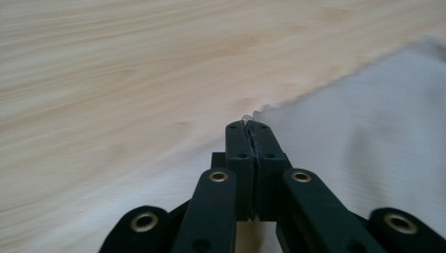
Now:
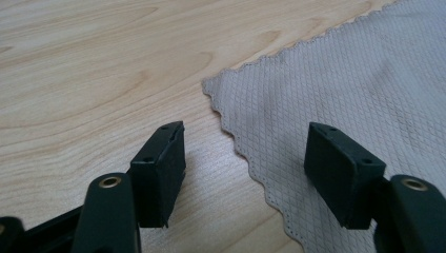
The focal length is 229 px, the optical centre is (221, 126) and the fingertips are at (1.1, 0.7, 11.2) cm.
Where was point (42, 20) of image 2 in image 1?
[15, 84]
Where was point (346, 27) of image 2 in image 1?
[315, 94]
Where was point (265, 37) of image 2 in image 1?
[241, 104]
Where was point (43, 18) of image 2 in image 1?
[16, 81]
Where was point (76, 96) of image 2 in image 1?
[48, 175]
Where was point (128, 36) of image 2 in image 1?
[105, 103]
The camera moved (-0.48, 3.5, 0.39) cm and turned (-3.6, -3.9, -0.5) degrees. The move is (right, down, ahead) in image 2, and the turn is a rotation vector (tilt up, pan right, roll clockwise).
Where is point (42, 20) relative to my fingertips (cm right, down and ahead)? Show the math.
Same point in image 1: (15, 84)
Lens distortion: small
Corrected for the turn = (15, 84) rotated by (3.6, 3.9, 0.5) degrees = (40, 70)
Parallax in y = 70 - 20 = 50 px
Pixels from centre = 70 - 126 = -56 px
Depth = (focal length * move down - pixels from centre * move ahead) / parallax = (229 * 3.5 - (-56) * 0.39) / 50 = (801.5 - (-21.84)) / 50 = 823.34 / 50 = 16.5 cm
Right of the camera: about -13.1 cm
Down from the camera: about -7.7 cm
Offset = (right, down, depth) - fingertips = (-13.1, -7.7, 16.5) - (1.1, 0.7, 11.2) = (-14.2, -8.4, 5.3) cm
Between the fingers? no
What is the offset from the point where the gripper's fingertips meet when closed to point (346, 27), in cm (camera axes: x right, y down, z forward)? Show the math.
Same point in image 1: (315, 94)
Lens distortion: small
Corrected for the turn = (315, 94) rotated by (3.6, 3.9, 0.5) degrees = (335, 79)
Parallax in y = 79 - 27 = 52 px
Pixels from centre = 79 - 126 = -47 px
Depth = (focal length * move down - pixels from centre * move ahead) / parallax = (229 * 3.5 - (-47) * 0.39) / 52 = (801.5 - (-18.33)) / 52 = 819.83 / 52 = 15.8 cm
Right of the camera = (x - centre x) * depth / focal length = (346 - 221) * 15.8 / 229 = 8.6 cm
Down from the camera = (y - centre y) * depth / focal length = (27 - 126) * 15.8 / 229 = -6.8 cm
Offset = (right, down, depth) - fingertips = (8.6, -6.8, 15.8) - (1.1, 0.7, 11.2) = (7.5, -7.5, 4.6) cm
Between the fingers? no
